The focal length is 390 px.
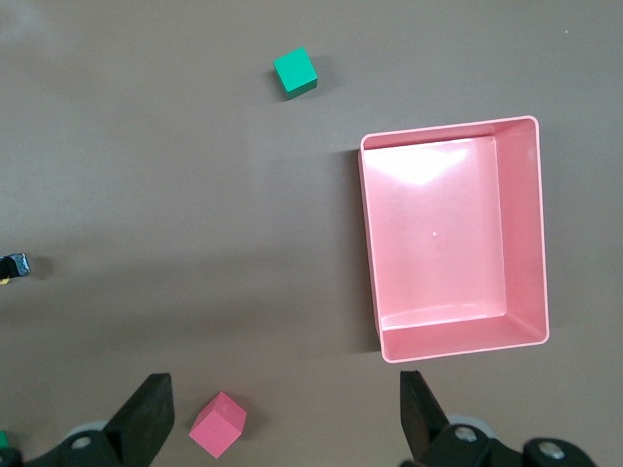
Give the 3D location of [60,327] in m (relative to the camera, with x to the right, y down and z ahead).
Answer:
(-0.419, 0.157, 0.642)

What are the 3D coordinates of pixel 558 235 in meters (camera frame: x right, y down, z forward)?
(0.409, 0.002, 0.637)

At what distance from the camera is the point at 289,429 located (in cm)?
67.2

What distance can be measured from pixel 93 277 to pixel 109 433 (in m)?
0.60

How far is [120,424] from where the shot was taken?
4.48 inches

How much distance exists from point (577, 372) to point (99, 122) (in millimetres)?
899

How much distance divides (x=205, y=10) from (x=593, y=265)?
29.49 inches

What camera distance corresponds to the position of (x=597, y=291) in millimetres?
649

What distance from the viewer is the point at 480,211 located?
63.3cm

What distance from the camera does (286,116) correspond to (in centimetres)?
61.0

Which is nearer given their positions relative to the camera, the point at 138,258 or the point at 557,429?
the point at 138,258

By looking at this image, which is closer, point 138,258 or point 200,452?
point 138,258

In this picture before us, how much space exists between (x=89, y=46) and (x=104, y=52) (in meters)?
0.02

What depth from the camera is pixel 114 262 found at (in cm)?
63.2

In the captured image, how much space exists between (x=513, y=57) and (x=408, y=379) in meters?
0.63

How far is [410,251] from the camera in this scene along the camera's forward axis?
2.096ft

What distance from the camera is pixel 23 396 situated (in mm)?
654

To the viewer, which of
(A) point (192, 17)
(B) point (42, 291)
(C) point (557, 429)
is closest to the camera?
(A) point (192, 17)

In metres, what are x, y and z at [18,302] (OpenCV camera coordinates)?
(-0.484, 0.114, 0.635)

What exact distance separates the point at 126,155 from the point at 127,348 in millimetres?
319

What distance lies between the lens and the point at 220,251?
0.63m

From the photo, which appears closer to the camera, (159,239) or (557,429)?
(159,239)

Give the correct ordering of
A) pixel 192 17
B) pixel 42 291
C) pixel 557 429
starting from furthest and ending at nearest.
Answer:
pixel 557 429 → pixel 42 291 → pixel 192 17
